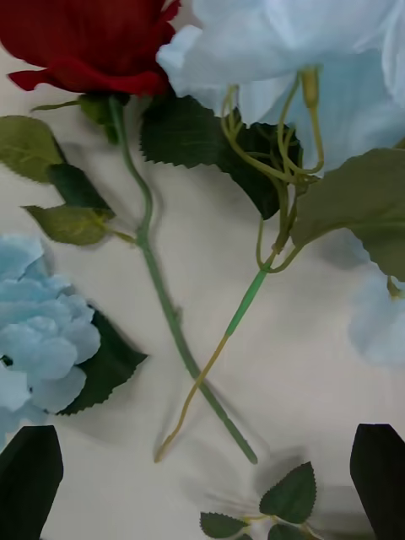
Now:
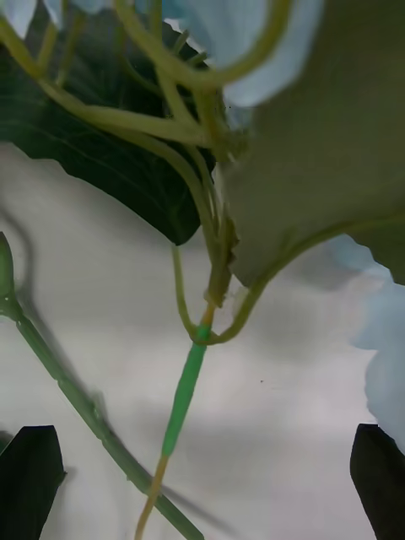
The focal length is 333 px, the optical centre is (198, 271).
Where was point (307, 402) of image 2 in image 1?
[314, 339]
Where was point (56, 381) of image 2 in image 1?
[156, 293]
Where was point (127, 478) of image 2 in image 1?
[185, 367]
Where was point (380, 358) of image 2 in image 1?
[367, 319]
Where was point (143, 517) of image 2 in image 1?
[189, 397]
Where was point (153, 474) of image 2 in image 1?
[203, 368]
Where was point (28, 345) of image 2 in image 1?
[145, 267]
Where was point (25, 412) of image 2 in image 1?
[131, 310]
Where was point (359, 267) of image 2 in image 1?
[365, 257]
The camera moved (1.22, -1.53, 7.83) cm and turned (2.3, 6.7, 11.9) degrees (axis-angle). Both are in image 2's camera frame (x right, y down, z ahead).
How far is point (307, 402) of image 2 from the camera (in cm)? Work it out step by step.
Same point in image 1: (314, 339)
Lens distortion: small
Without the rotation = (314, 339) rotated by (-2.3, -6.7, -11.9) degrees = (285, 329)
Parallax in y = 329 - 402 = -73 px
Pixels from centre = 329 - 271 = 58 px
Depth = (focal length * move down - pixels from centre * move ahead) / parallax = (333 * (-1.53) - 58 * 7.83) / (-73) = (-509.49 - 454.14) / (-73) = -963.63 / (-73) = 13.2 cm
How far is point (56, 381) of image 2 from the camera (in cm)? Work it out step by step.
Same point in image 1: (156, 293)
Lens distortion: small
Without the rotation = (156, 293) rotated by (-2.3, -6.7, -11.9) degrees = (123, 320)
Parallax in x = 123 - 56 = 67 px
Pixels from centre = 123 - 198 = -75 px
Depth = (focal length * move right - pixels from centre * move ahead) / parallax = (333 * 1.22 - (-75) * 7.83) / 67 = (406.26 - (-587.25)) / 67 = 993.51 / 67 = 14.8 cm
